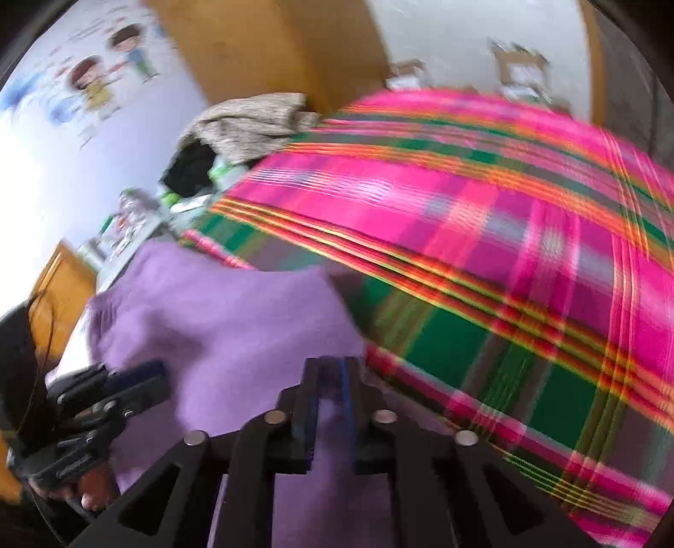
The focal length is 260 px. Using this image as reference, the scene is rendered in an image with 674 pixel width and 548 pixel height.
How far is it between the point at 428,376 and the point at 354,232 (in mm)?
119

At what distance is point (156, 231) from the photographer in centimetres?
80.9

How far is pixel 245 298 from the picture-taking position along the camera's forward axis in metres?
0.16

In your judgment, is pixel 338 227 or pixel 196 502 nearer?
pixel 196 502

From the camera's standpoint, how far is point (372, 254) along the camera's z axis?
0.584 feet

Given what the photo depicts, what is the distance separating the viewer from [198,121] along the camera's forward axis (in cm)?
70.4

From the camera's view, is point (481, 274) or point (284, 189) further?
point (284, 189)

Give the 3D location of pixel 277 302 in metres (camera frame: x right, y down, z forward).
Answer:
(-0.033, 0.016, 0.144)

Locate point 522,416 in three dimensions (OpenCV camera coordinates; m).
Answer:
(0.088, 0.064, 0.086)

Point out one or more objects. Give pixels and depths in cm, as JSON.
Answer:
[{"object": "purple garment", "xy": [232, 322], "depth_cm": 15.3}]

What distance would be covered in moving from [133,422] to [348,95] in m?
1.14

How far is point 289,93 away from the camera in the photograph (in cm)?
77.0

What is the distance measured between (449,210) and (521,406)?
142 mm

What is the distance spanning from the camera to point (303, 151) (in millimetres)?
333

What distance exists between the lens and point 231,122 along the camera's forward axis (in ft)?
2.27

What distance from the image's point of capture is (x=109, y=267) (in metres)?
0.79

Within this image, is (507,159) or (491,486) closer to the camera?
(491,486)

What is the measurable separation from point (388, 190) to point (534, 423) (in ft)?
0.66
